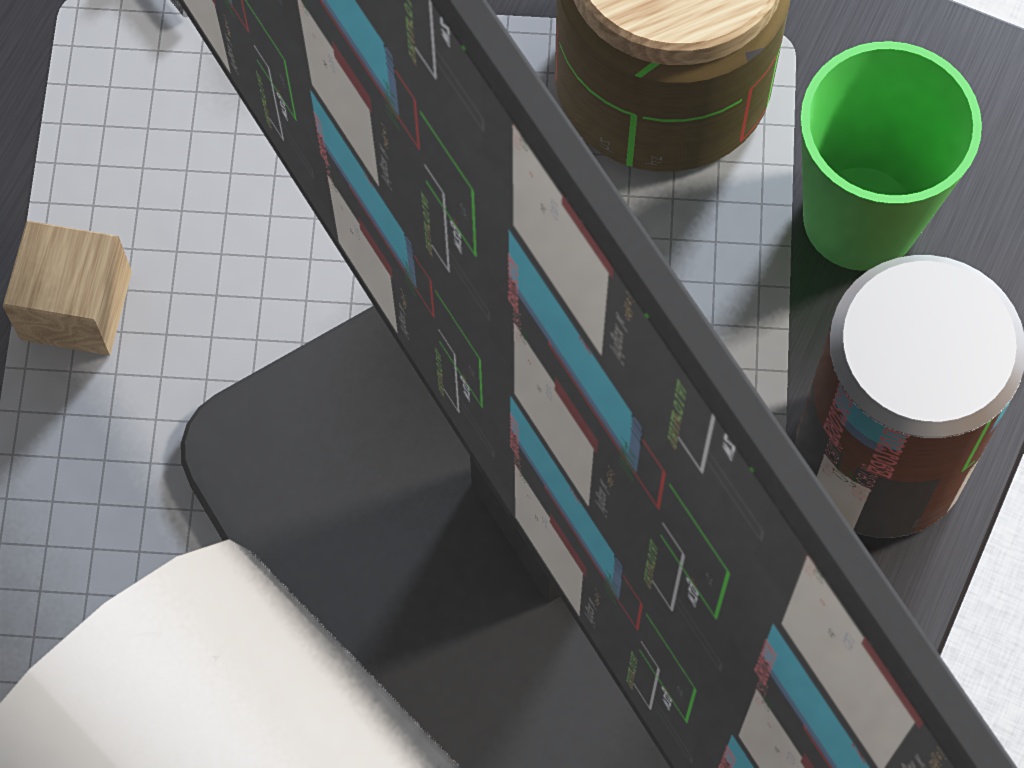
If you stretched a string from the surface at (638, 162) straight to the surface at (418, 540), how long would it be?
Just about 17.7 cm.
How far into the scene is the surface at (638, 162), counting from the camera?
96.4 cm from the camera.
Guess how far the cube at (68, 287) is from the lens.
I'd say 91.9 cm.
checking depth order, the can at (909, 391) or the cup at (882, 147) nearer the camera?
The can, I think.
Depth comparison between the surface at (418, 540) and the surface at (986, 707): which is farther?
The surface at (986, 707), by depth.
